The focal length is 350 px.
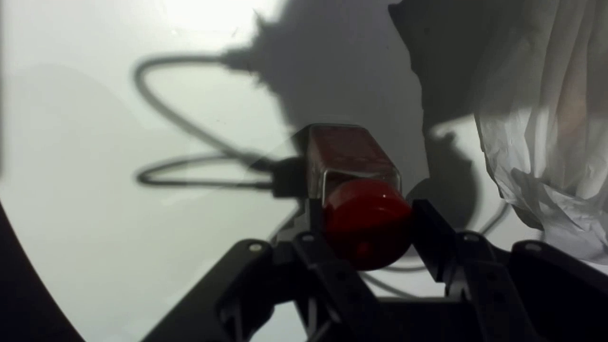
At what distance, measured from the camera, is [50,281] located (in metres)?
0.288

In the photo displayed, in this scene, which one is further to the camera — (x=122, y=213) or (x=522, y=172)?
(x=122, y=213)

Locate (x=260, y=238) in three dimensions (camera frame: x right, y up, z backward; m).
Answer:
(-0.038, -0.054, -0.286)

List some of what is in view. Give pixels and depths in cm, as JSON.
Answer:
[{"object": "cap", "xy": [368, 208], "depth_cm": 15.6}]

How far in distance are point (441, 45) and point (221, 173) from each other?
0.179 meters

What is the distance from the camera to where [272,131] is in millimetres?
250

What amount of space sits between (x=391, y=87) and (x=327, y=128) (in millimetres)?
54

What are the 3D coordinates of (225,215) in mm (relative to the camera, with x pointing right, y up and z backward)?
(-63, -34, -275)

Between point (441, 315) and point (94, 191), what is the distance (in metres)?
0.256

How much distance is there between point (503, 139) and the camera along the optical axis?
0.246 meters

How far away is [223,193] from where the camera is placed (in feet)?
0.877

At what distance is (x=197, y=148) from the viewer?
9.88 inches

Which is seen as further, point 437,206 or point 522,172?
point 437,206

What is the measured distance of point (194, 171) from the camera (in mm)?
258

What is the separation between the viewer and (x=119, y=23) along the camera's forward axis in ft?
0.706

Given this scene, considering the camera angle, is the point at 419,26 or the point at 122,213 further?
the point at 122,213

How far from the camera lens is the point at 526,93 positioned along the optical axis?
23.4 cm

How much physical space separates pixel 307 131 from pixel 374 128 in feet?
0.162
